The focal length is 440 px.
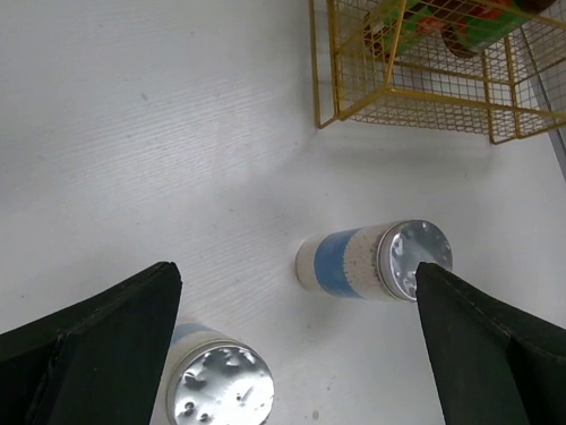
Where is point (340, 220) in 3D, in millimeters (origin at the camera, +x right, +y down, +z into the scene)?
(58, 8, 447)

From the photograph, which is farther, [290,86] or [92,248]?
[290,86]

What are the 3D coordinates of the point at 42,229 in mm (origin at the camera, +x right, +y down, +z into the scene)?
(-181, 13, 346)

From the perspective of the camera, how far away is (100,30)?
1.251 ft

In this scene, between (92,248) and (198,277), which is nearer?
(92,248)

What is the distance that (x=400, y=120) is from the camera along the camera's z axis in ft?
1.618

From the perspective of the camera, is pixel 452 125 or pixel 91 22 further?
pixel 452 125

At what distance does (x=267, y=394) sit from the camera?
0.247 m

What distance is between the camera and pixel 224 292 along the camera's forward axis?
393 mm

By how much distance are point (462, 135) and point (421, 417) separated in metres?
0.329

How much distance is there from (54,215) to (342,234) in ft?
0.743

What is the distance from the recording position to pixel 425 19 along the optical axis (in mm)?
382

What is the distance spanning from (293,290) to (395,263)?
15.0cm

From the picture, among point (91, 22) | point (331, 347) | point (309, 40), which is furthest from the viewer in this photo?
point (309, 40)

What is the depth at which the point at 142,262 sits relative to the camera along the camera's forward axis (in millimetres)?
370

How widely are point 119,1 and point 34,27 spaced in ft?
0.234

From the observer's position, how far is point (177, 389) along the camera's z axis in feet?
0.753

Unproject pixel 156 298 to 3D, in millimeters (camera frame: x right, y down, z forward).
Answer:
(-37, 25, 131)

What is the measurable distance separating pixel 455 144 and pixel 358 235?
0.842 feet

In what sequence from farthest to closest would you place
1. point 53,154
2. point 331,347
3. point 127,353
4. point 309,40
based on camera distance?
point 309,40 → point 331,347 → point 53,154 → point 127,353

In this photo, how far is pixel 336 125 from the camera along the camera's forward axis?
0.460 meters

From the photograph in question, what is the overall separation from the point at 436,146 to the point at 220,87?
258 millimetres

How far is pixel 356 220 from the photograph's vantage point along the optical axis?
1.491 ft
